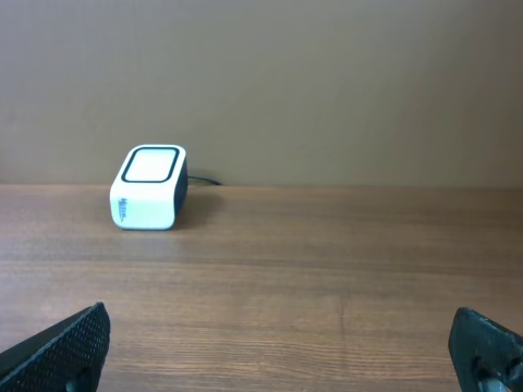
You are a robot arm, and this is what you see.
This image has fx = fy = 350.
Going 800 mm along the direction the fingers point: short of the small white box near x=150, y=183 still? (Y/N)
Answer: N.
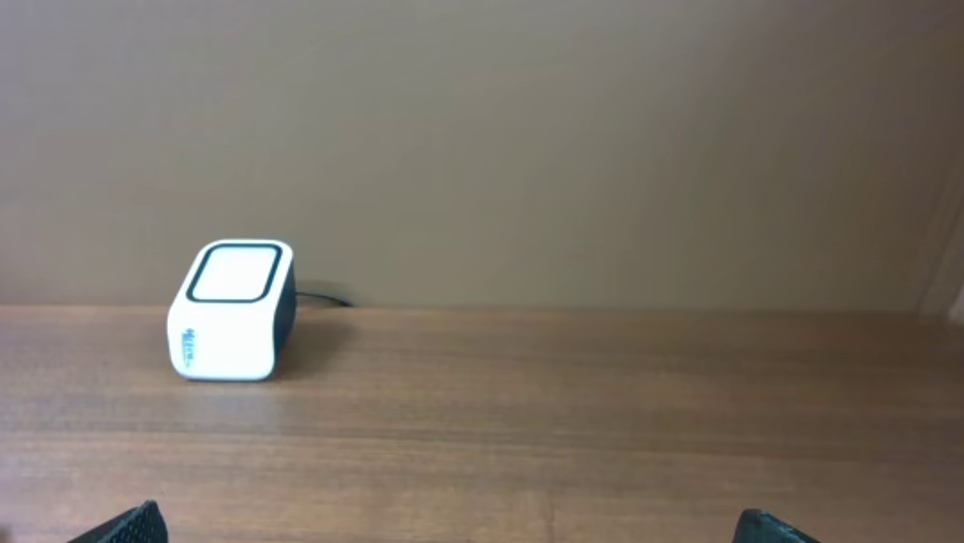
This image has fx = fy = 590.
Going 200 mm along the direction the fingers point: short of the small white box near x=235, y=303 still? (Y/N)
Answer: Y.
